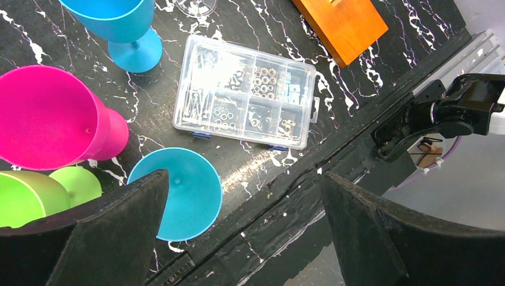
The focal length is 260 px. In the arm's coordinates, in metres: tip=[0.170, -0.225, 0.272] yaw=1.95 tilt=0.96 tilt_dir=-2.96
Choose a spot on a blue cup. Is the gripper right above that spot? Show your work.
Blue cup: at (195, 190)
Going straight down, the gripper lands at: (218, 170)
Offset right in the picture ≈ -0.017 m
Offset up in the picture ≈ -0.024 m
Picture right, in the arm's axes = (cos(yaw), sin(yaw)) = (cos(1.95), sin(1.95)) = (-0.370, 0.929)
Picture up, in the arm's axes = (-sin(yaw), cos(yaw)) = (-0.929, -0.370)
Move = offset right · picture right + offset up · picture up = -0.017 · (-0.370, 0.929) + (-0.024) · (-0.929, -0.370) = (0.029, -0.007) m
Target = tip + move = (0.170, -0.225) + (0.029, -0.007) = (0.199, -0.232) m
Distance to move = √(0.029² + (-0.007)²) = 0.030 m
Lined up (within 0.02 m)? 0.030 ≥ 0.02, so no
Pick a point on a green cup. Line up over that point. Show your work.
Green cup: at (41, 190)
Going straight down, the gripper lands at: (218, 170)
Offset right in the picture ≈ -0.144 m
Offset up in the picture ≈ -0.016 m
Picture right, in the arm's axes = (cos(yaw), sin(yaw)) = (cos(1.95), sin(1.95)) = (-0.370, 0.929)
Picture up, in the arm's axes = (-sin(yaw), cos(yaw)) = (-0.929, -0.370)
Move = offset right · picture right + offset up · picture up = -0.144 · (-0.370, 0.929) + (-0.016) · (-0.929, -0.370) = (0.068, -0.128) m
Target = tip + move = (0.170, -0.225) + (0.068, -0.128) = (0.238, -0.353) m
Distance to move = √(0.068² + (-0.128)²) = 0.145 m
Lined up before the move (within 0.02 m)? 0.145 ≥ 0.02, so no
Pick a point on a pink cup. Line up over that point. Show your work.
Pink cup: at (62, 130)
Going straight down, the gripper lands at: (218, 170)
Offset right in the picture ≈ -0.160 m
Offset up in the picture ≈ 0.041 m
Picture right, in the arm's axes = (cos(yaw), sin(yaw)) = (cos(1.95), sin(1.95)) = (-0.370, 0.929)
Picture up, in the arm's axes = (-sin(yaw), cos(yaw)) = (-0.929, -0.370)
Move = offset right · picture right + offset up · picture up = -0.160 · (-0.370, 0.929) + 0.041 · (-0.929, -0.370) = (0.021, -0.164) m
Target = tip + move = (0.170, -0.225) + (0.021, -0.164) = (0.191, -0.389) m
Distance to move = √(0.021² + (-0.164)²) = 0.165 m
Lined up before the move (within 0.02 m)? 0.165 ≥ 0.02, so no
